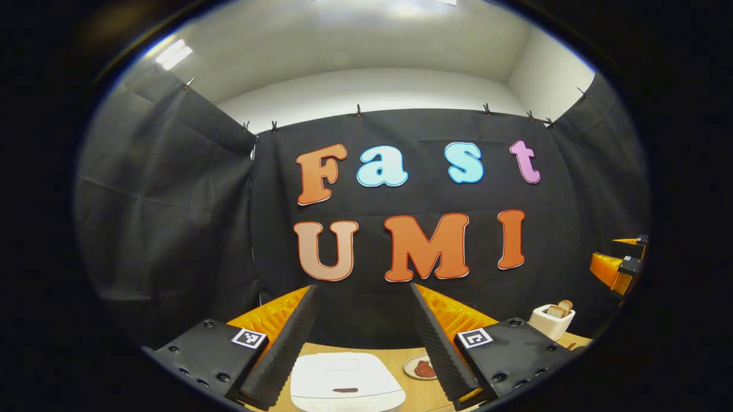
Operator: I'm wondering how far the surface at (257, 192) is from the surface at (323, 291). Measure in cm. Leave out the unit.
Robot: 74.0
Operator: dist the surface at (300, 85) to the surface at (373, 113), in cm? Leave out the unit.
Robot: 138.0
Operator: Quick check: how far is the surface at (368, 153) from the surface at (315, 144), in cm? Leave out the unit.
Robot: 34.1
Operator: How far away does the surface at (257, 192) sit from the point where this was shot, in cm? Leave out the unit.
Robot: 101.6
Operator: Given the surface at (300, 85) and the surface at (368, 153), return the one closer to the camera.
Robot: surface at (368, 153)
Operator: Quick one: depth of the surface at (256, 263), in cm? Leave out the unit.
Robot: 93.8
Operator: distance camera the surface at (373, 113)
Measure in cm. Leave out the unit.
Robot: 99.7
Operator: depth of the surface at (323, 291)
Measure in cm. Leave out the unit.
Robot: 82.8
